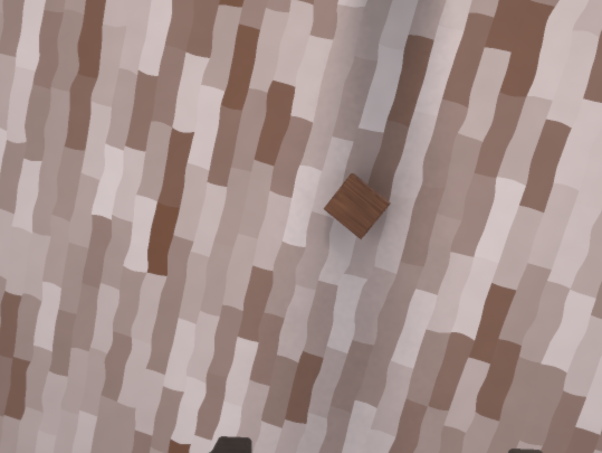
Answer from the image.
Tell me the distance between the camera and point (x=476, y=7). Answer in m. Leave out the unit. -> 0.322
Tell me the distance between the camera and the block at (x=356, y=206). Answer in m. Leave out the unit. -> 0.332
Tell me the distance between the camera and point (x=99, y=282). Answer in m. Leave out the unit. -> 0.408
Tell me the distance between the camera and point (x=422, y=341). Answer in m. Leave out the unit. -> 0.351
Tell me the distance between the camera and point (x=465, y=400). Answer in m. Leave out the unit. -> 0.348
